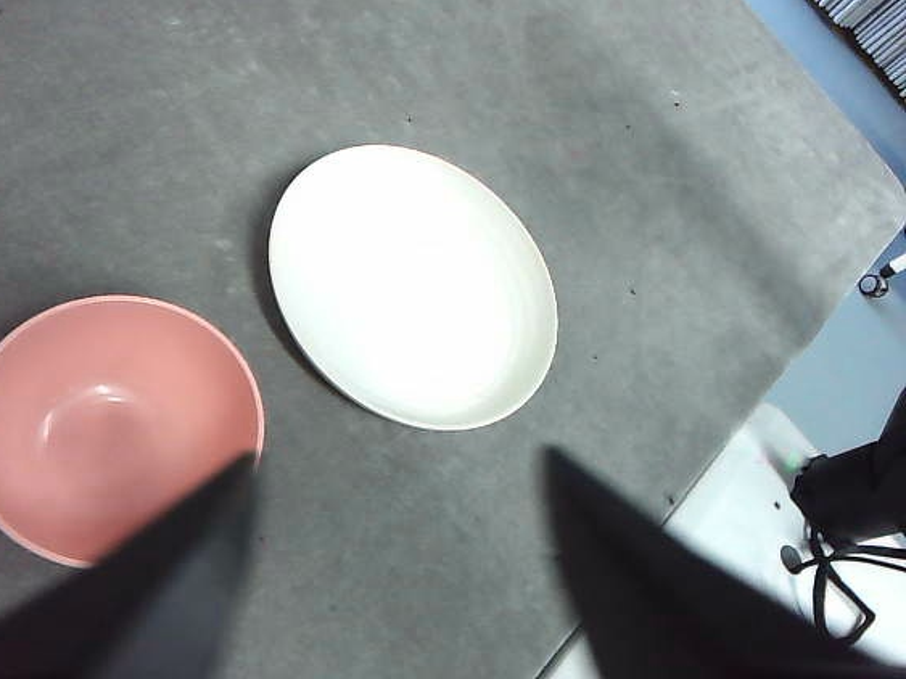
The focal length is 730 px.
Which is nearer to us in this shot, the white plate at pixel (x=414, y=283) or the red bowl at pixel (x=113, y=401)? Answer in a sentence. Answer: From the camera's viewpoint, the closer of the white plate at pixel (x=414, y=283) and the red bowl at pixel (x=113, y=401) is the red bowl.
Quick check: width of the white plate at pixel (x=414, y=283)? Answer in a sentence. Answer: The white plate at pixel (x=414, y=283) is roughly 19.9 cm across.
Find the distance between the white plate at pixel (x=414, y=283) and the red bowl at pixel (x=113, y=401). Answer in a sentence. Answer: The vector from the white plate at pixel (x=414, y=283) to the red bowl at pixel (x=113, y=401) has a length of 19.9 cm.
